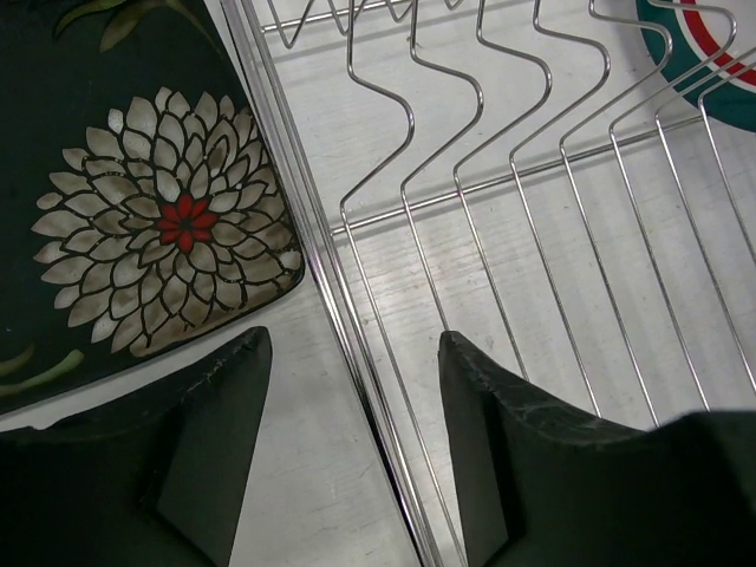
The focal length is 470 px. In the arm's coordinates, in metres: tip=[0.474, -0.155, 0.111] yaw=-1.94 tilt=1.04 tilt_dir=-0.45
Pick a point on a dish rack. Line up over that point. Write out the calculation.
Dish rack: at (502, 180)
Where the gripper would land: (333, 347)
Offset right in the picture ~ 0.095 m
Offset up in the picture ~ 0.097 m
Picture right, in the arm's axes = (cos(yaw), sin(yaw)) = (cos(-1.94), sin(-1.94)) = (-0.361, -0.933)
Picture up, in the arm's axes = (-sin(yaw), cos(yaw)) = (0.933, -0.361)
Move = offset right * picture right + offset up * picture up = 0.095 * (-0.361, -0.933) + 0.097 * (0.933, -0.361) = (0.056, -0.124) m
Target = tip + move = (0.474, -0.155) + (0.056, -0.124) = (0.530, -0.279) m
Length of the move = sqrt(0.056**2 + (-0.124)**2) = 0.136 m
Lined up to begin with (within 0.02 m)? 0.136 >= 0.02, so no
